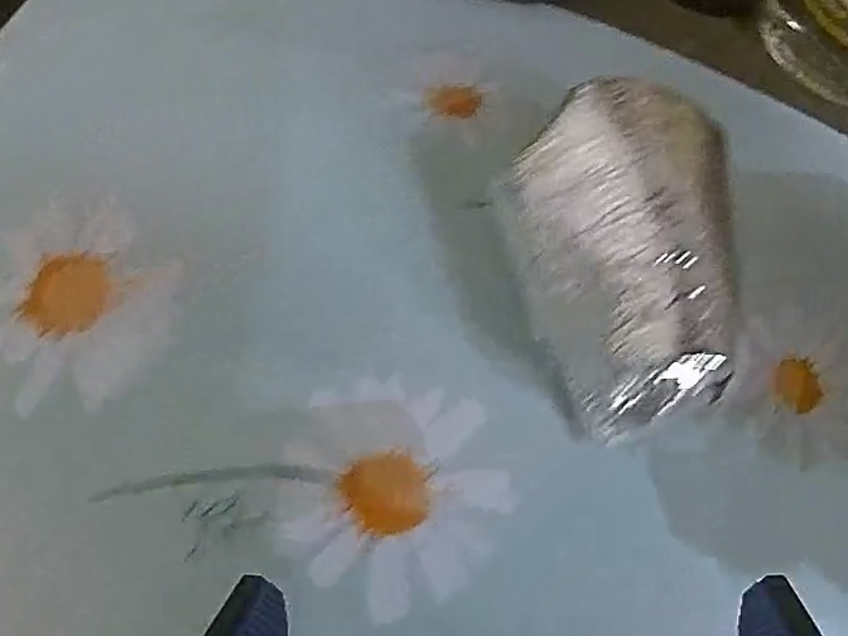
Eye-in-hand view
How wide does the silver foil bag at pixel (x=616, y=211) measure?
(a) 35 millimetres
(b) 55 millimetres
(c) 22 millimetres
(b)
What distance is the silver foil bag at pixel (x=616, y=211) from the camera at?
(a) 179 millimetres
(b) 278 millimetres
(a)
